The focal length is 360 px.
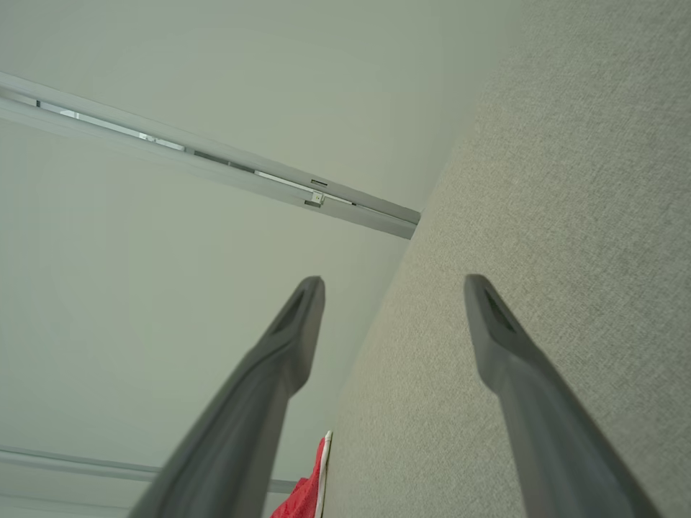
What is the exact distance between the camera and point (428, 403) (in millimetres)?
285

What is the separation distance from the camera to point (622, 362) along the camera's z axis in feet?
0.48

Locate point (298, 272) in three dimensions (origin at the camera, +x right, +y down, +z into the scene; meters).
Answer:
(-0.105, 0.030, 0.817)

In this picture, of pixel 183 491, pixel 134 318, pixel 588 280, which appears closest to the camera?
pixel 183 491

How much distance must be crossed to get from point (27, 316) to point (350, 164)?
749 mm

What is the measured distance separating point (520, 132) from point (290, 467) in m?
1.18

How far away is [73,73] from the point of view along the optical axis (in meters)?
0.63

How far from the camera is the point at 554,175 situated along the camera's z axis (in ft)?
0.70

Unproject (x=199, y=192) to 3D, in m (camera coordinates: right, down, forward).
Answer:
(-0.284, -0.130, 0.719)

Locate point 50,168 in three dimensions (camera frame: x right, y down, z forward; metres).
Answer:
(-0.534, -0.164, 0.676)

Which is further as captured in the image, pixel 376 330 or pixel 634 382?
pixel 376 330

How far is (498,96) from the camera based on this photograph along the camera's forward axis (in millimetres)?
318

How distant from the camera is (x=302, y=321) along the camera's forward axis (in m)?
0.09

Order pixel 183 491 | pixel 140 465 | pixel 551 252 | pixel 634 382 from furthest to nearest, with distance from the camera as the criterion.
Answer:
pixel 140 465 → pixel 551 252 → pixel 634 382 → pixel 183 491

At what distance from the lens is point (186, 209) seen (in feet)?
2.40

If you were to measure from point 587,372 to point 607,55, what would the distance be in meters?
0.19

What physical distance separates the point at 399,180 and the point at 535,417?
72.2 centimetres

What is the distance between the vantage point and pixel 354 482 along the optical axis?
39.9 centimetres

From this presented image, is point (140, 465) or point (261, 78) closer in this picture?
point (261, 78)

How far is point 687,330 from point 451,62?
66.2cm

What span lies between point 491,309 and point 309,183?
68.1cm

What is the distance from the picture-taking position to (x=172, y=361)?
0.88 m
